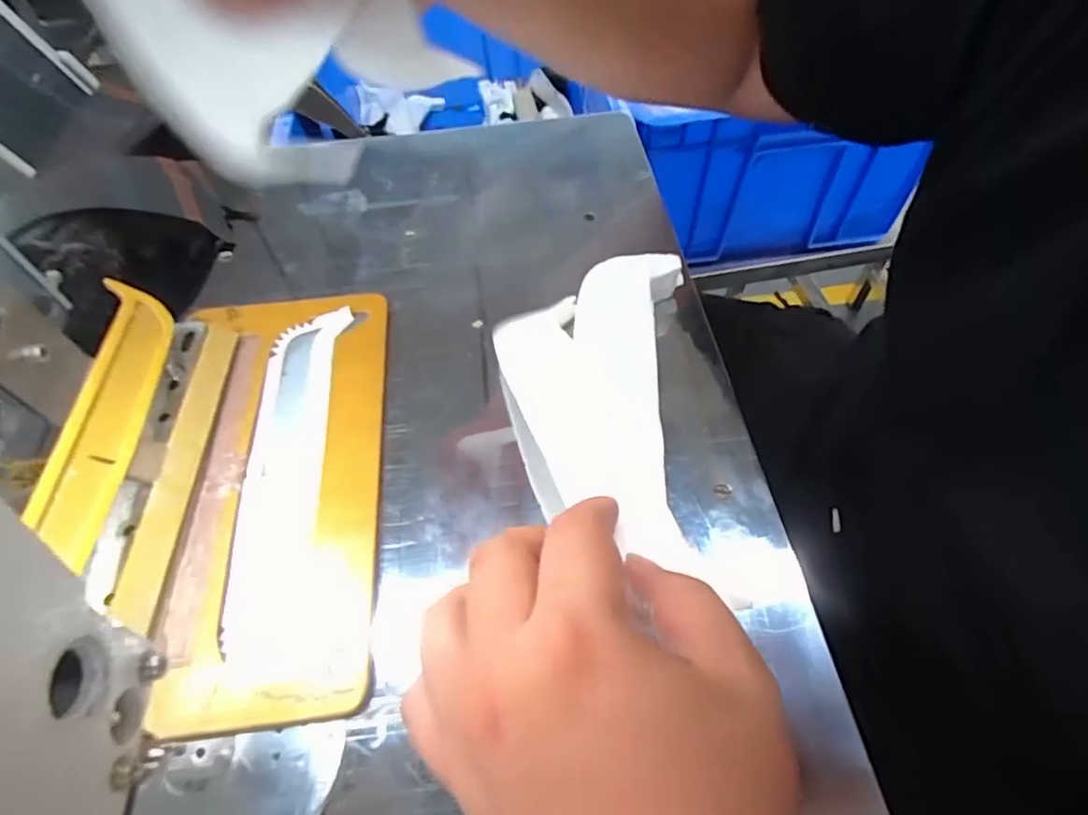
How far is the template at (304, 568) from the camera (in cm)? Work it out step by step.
Edge pixels: (273, 301), (254, 732)
Real size ≈ 21.0 cm
Size in the image = √((273 − 254)² + (732 − 301)²) = 431 px
Focal length ≈ 580 px
Distance from the camera = focal length × real size / size in the image = 580 × 21.0 / 431 = 28.3 cm
